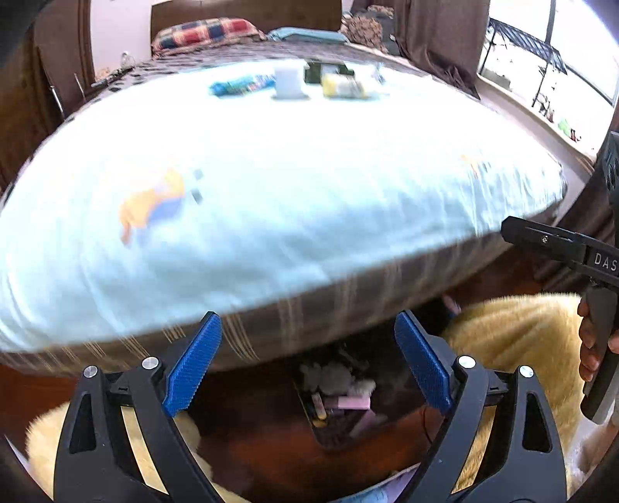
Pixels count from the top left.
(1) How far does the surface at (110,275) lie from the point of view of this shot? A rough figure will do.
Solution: Approx. 10 centimeters
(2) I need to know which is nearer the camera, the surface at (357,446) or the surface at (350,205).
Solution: The surface at (350,205)
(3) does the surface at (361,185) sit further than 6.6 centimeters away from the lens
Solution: Yes
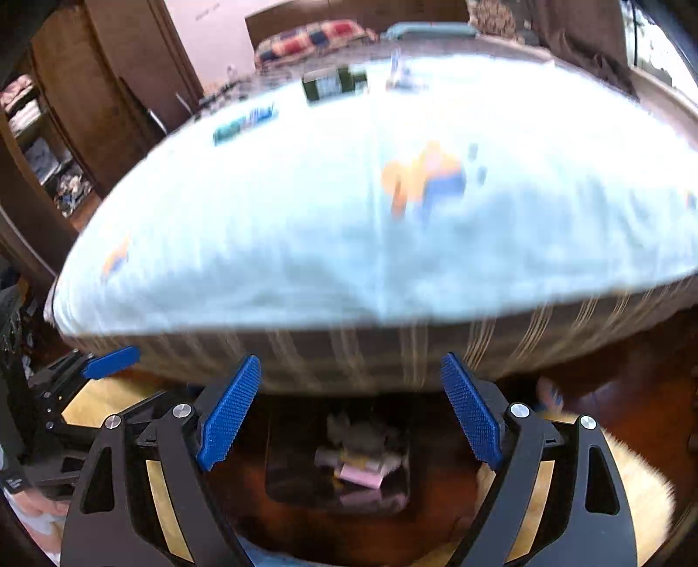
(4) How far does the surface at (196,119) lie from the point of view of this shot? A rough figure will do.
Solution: Approx. 66 centimeters
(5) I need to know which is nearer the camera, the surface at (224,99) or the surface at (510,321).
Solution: The surface at (510,321)
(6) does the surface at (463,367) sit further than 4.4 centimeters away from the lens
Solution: Yes
